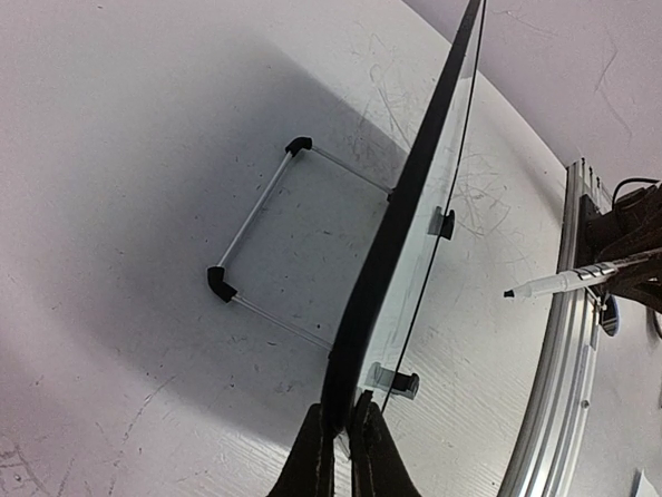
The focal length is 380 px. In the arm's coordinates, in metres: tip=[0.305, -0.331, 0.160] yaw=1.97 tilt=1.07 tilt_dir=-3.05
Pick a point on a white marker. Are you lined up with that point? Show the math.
White marker: at (562, 282)
Going straight down, the gripper lands at: (228, 415)
Error right in the image ≈ 0.118 m
Error up in the image ≈ 0.056 m
Image right, in the arm's axes = (cos(yaw), sin(yaw)) = (cos(1.97), sin(1.97)) = (-0.389, 0.921)
Image up, in the arm's axes = (-sin(yaw), cos(yaw)) = (-0.921, -0.389)
Move = error right × image right + error up × image up = 0.118 × (-0.389, 0.921) + 0.056 × (-0.921, -0.389) = (-0.097, 0.087) m
Target = tip + move = (0.305, -0.331) + (-0.097, 0.087) = (0.208, -0.244) m
Length of the move = √((-0.097)² + 0.087²) = 0.130 m
Lined up (within 0.02 m)? 0.130 ≥ 0.02, so no
